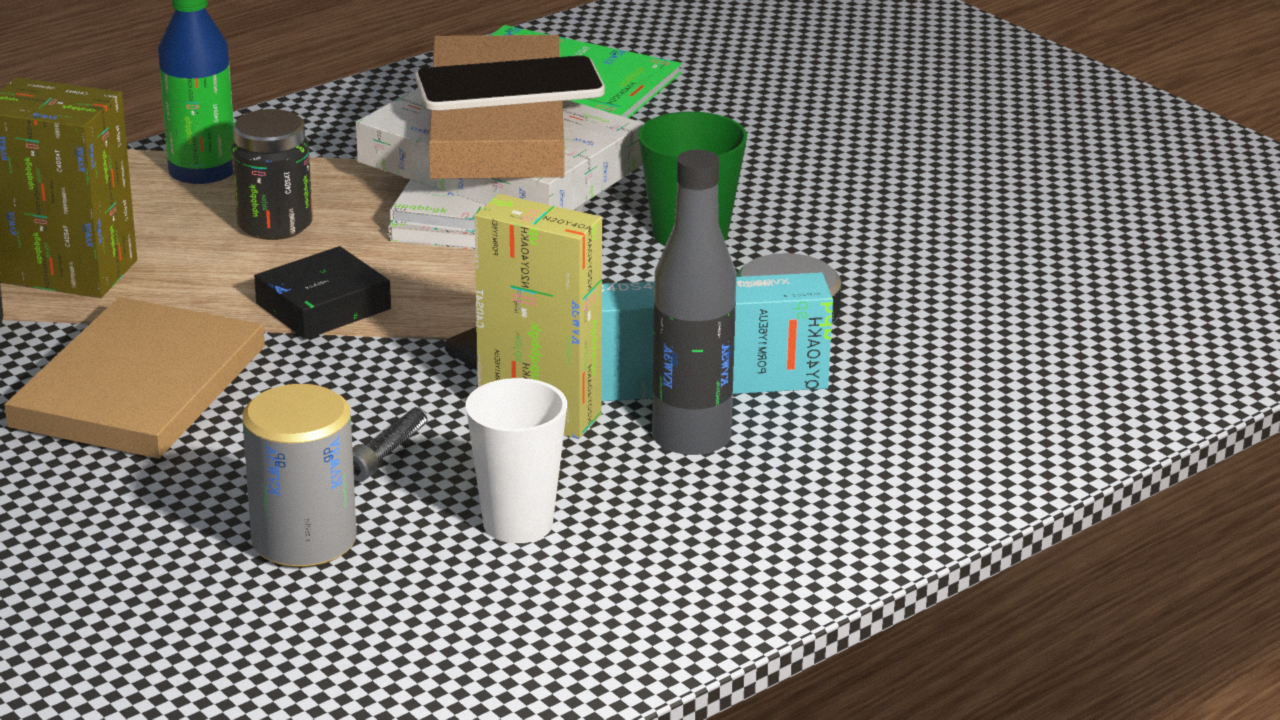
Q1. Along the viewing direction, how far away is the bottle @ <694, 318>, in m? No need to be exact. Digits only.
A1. 2.0

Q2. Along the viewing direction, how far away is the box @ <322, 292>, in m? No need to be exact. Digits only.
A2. 2.2

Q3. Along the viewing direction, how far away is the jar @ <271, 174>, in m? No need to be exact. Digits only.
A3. 2.3

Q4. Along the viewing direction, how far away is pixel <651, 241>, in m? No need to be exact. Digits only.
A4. 2.3

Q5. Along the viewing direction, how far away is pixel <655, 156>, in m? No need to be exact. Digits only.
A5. 2.3

